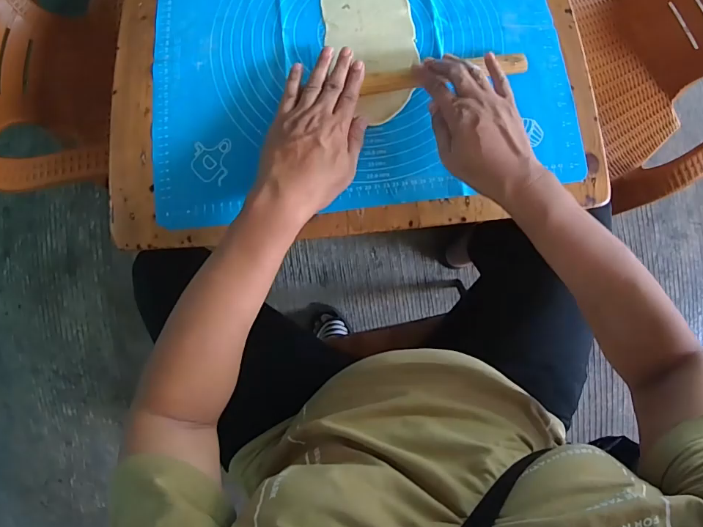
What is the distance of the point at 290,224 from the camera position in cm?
39.1

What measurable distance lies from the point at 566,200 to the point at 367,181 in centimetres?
20.4

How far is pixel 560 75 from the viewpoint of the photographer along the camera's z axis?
0.468 meters

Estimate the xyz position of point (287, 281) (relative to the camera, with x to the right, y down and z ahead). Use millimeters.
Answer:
(-151, 44, 1071)

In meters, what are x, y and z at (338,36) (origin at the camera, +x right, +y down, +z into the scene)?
(-0.017, -0.252, 0.459)

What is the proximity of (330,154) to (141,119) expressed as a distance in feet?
0.785

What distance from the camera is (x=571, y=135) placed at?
471mm

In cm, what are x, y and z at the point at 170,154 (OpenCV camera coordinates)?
(-20.2, -11.5, 46.1)

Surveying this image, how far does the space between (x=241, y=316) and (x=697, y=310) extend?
136.0 cm

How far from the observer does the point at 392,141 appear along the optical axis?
46.4 centimetres

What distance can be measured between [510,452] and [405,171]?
29.8 cm

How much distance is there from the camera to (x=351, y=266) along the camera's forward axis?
1.073m

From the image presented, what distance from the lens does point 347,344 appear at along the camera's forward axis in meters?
0.628

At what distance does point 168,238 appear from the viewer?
0.464 metres

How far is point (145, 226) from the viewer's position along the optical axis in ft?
1.524

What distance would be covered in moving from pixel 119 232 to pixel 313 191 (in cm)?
24.4

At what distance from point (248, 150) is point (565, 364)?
45.0 centimetres

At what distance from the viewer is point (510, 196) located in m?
0.378
